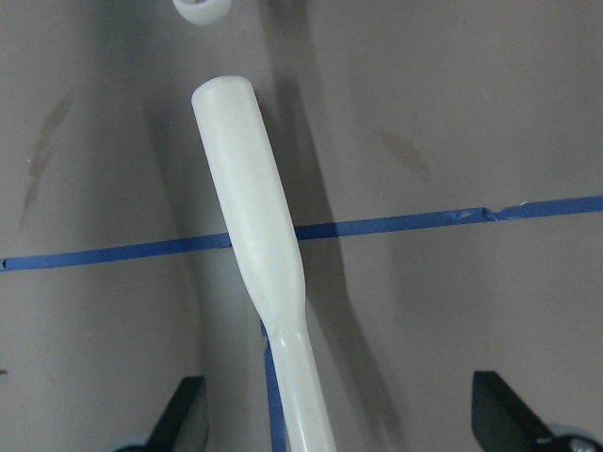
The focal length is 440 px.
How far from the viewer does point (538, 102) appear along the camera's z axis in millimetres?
285

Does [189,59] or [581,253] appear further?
[189,59]

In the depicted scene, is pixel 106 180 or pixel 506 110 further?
pixel 106 180

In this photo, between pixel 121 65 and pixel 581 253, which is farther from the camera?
pixel 121 65

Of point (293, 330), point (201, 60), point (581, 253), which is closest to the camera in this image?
point (293, 330)

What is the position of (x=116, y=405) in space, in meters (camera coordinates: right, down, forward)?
(-0.138, 0.132, 0.322)

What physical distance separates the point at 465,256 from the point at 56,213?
29.8 centimetres

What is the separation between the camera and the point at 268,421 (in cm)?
30.6

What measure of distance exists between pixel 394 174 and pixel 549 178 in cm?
10.0

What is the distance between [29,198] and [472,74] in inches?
13.10

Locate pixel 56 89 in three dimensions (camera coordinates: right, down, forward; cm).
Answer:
(-18.7, -10.3, 32.9)

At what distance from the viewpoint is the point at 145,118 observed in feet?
1.050

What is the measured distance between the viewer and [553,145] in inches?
11.19

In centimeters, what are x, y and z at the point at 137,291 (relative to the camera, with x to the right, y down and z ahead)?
(-12.2, 4.8, 32.1)

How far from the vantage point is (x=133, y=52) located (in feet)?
1.053

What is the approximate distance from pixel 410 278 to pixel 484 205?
69 millimetres

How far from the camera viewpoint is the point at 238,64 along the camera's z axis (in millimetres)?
311

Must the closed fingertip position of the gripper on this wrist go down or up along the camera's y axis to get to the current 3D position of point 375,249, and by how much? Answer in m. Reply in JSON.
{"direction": "up", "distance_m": 0.042}

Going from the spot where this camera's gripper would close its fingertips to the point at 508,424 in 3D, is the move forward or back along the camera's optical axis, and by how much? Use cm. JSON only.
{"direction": "back", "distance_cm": 4.1}

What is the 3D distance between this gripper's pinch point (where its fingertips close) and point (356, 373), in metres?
0.148

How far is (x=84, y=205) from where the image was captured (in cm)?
32.6

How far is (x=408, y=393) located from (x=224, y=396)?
128 mm

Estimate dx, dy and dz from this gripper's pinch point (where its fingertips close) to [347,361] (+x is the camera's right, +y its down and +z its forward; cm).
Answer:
(1.8, 3.5, 14.0)

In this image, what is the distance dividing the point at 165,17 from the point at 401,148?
0.195 metres

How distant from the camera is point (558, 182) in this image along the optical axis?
284mm

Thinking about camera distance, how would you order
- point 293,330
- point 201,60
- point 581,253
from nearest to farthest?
point 293,330 → point 581,253 → point 201,60

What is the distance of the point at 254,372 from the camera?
308mm
